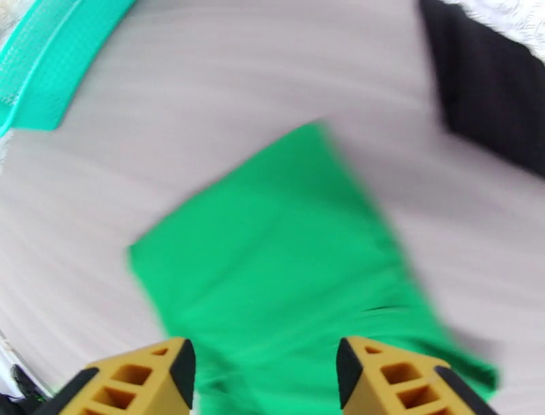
The black garment at column 490, row 80 sideways from the fingers: how far?
right by 21.9cm
How much should the hand move up or down, in its own frame, to line up with the black garment at column 490, row 80?
up by 11.3cm
Is the green cloth at column 281, row 263 less than 33cm from the gripper's fingertips? Answer yes or no.
yes
